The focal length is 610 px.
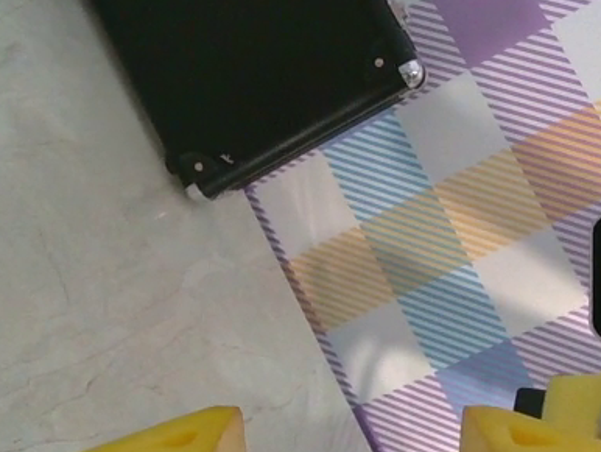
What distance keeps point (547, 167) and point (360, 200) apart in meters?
0.19

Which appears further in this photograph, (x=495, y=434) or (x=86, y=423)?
(x=86, y=423)

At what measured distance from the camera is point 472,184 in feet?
2.01

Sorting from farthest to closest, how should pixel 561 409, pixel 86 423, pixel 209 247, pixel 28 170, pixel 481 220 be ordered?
1. pixel 481 220
2. pixel 209 247
3. pixel 28 170
4. pixel 86 423
5. pixel 561 409

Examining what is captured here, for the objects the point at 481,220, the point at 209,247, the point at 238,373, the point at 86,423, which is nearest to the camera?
the point at 86,423

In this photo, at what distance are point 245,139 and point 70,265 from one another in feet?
0.55

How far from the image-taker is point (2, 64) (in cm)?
37.9

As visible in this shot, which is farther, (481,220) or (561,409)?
(481,220)

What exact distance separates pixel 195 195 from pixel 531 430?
0.43 metres

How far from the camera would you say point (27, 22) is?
1.386 feet

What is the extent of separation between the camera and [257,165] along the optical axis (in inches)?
18.64

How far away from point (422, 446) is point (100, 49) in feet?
1.64

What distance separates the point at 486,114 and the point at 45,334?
0.46 meters

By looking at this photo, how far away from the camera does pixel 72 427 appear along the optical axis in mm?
301

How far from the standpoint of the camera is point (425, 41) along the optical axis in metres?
0.62

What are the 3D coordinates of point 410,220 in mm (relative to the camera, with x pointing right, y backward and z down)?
(116, -638, -6)

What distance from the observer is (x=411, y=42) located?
0.43 metres

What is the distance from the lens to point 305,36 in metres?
0.44

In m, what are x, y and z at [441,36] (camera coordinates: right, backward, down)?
(0.144, -0.611, -0.194)

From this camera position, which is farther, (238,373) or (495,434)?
(238,373)

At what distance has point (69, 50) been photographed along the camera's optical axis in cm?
45.3

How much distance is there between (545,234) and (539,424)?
55.8cm

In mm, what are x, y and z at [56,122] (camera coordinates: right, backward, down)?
(-155, -401, -67)
